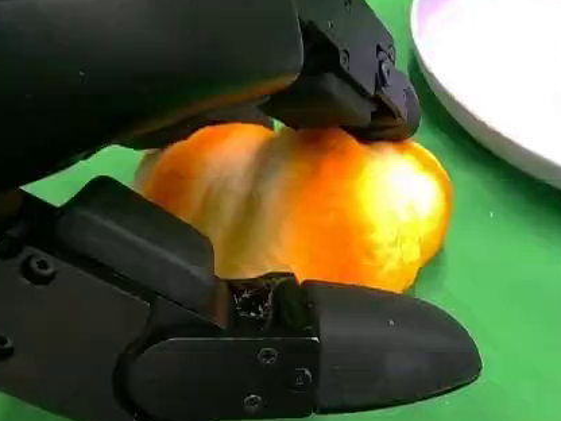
Who's farther from the camera here, the plate at [509, 143] or pixel [136, 20]? Answer: the plate at [509, 143]
Could you check which is nearer to the camera, pixel [511, 105] or the orange loaf at [306, 204]? Answer: the orange loaf at [306, 204]
How far into the scene is pixel [127, 0], counting from the camera, in meters? Answer: 0.065 m
Is it the case that pixel [136, 313] lies farther from the camera than pixel [468, 181]? (Y/N) Answer: N
